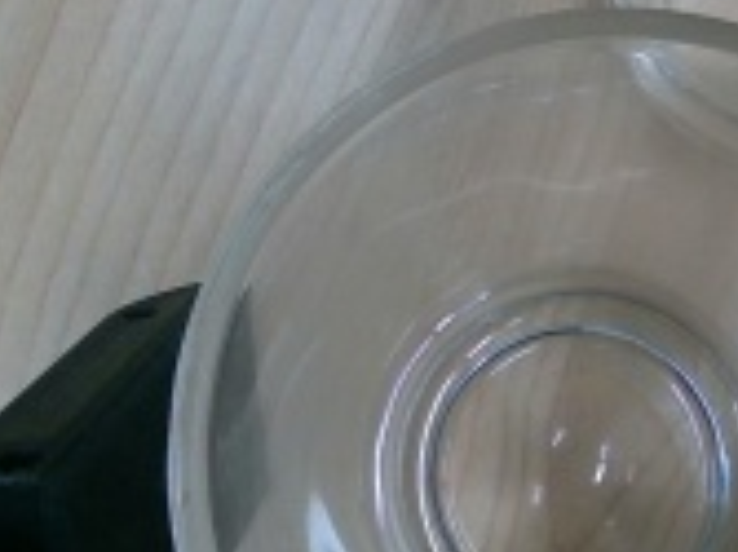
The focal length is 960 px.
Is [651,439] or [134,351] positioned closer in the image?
[134,351]

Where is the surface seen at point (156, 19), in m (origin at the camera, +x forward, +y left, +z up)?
(0.187, 0.038, 0.047)

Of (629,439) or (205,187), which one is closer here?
(629,439)

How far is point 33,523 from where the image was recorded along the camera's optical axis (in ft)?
0.23

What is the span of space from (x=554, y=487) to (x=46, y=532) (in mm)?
97

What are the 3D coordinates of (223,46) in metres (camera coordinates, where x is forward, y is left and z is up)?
(0.183, 0.026, 0.042)

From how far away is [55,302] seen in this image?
177mm

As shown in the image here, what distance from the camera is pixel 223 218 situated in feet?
0.57

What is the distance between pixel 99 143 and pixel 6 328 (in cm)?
3.7

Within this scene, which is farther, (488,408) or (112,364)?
(488,408)

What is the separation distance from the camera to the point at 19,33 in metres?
0.19

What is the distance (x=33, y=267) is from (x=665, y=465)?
0.11m

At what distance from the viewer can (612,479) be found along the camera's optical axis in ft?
0.49

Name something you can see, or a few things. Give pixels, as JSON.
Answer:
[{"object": "clear drinking glass", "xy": [612, 443]}]

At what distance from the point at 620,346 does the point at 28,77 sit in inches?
4.67

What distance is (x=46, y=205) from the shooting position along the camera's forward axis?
181mm

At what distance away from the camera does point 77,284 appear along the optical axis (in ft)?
0.58

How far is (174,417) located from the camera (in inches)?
3.36
